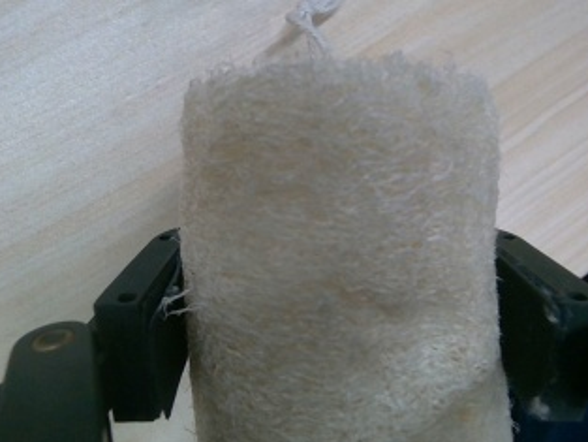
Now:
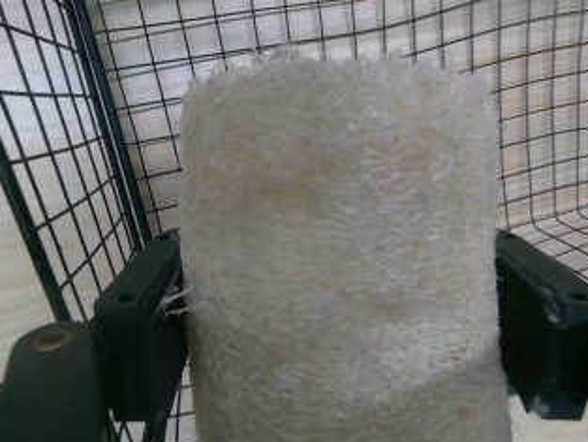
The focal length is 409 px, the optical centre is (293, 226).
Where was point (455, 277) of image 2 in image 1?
moved
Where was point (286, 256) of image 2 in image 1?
moved
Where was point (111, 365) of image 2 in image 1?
on the gripper
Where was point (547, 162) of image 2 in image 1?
out of view
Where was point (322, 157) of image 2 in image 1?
moved
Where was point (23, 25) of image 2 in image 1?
out of view
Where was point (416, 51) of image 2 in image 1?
out of view
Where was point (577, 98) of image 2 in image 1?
out of view
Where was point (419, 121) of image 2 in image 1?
moved
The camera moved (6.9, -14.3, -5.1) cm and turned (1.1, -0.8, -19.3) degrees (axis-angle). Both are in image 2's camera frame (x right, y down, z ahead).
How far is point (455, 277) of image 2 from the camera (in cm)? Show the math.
In image 1: it moved, so can't triangulate
Depth ≈ 6.7 cm
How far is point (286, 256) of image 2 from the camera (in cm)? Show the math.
In image 1: it moved, so can't triangulate
Depth ≈ 6.5 cm
